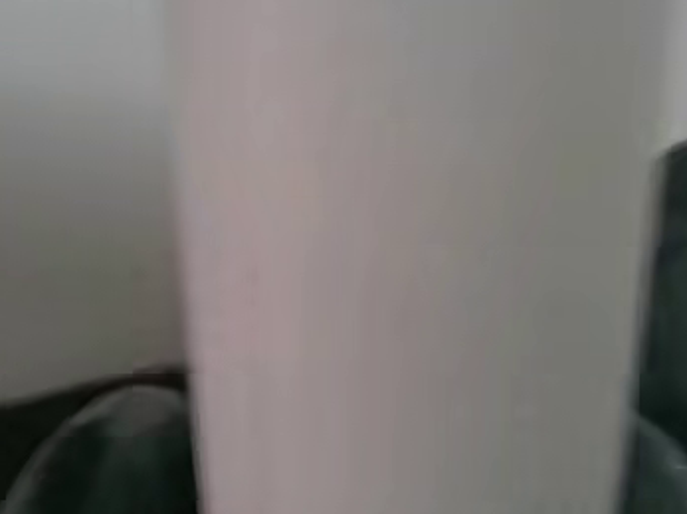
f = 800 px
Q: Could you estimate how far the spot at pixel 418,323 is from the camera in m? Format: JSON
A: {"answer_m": 0.055}
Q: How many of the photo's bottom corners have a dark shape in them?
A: Two of the bottom corners have a dark shape in them.
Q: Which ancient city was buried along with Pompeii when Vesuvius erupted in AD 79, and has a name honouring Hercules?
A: Herculaneum
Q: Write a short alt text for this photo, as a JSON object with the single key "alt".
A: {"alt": "A blurry close-up of a broad, pale upright surface, with dark rounded shapes at the sides"}
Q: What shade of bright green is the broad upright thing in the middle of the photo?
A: It isn't bright green; it's a pale pinkish grey.
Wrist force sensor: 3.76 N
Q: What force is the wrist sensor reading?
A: The wrist sensor reads 3.76 N.
